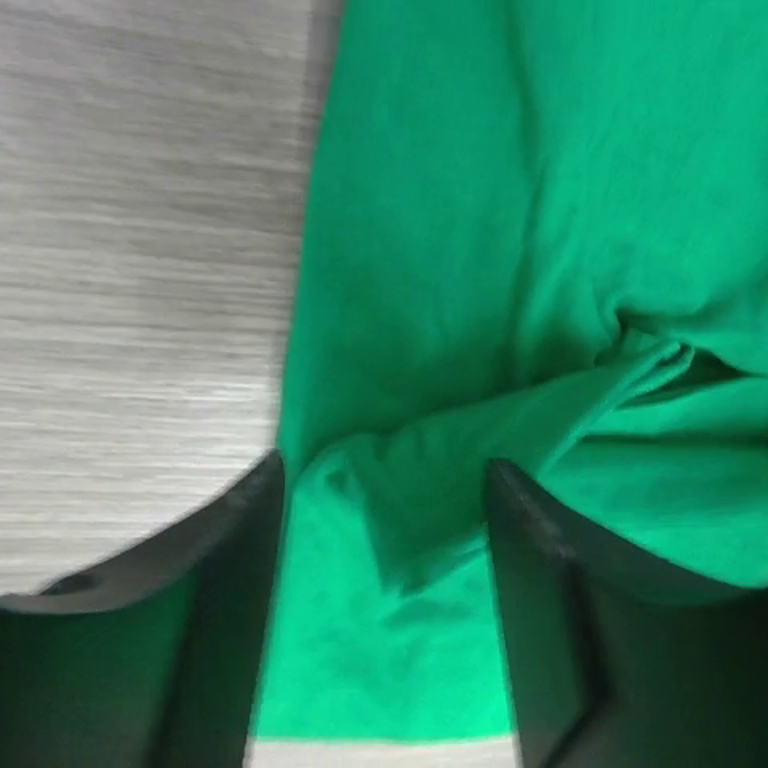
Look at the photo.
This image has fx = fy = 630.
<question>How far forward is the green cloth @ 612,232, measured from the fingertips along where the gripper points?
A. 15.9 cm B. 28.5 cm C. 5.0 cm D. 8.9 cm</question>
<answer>C. 5.0 cm</answer>
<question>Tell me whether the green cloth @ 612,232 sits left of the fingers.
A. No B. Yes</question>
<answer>A. No</answer>
